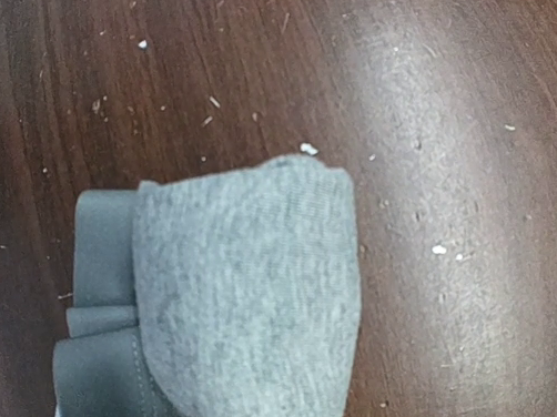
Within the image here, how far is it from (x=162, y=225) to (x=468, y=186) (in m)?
0.093

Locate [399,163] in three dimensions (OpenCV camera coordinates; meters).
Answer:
(0.037, -0.014, 0.111)

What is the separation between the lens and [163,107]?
118mm

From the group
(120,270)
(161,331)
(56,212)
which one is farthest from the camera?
(56,212)

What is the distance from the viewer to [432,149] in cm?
11.1

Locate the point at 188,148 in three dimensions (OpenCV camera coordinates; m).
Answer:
(-0.028, -0.019, 0.115)

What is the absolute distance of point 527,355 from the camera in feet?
0.326

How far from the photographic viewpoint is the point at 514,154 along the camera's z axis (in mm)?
109

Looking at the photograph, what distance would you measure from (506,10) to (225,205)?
0.138 meters

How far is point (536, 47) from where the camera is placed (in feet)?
0.377

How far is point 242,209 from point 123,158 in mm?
67

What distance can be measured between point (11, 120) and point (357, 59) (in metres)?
0.134

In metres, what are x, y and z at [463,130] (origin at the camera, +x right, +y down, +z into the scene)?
(0.060, -0.027, 0.111)

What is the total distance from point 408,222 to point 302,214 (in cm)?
5.1

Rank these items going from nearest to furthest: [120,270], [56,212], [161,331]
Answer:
[161,331]
[120,270]
[56,212]

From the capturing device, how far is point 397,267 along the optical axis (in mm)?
106

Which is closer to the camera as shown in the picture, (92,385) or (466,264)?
(92,385)

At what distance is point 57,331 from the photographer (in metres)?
0.109

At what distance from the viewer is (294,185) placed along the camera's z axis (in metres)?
0.071

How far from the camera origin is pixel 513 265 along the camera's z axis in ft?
0.342

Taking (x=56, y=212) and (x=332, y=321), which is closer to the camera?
(x=332, y=321)

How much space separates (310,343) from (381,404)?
0.055 metres

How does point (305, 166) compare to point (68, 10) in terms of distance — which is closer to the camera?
point (305, 166)
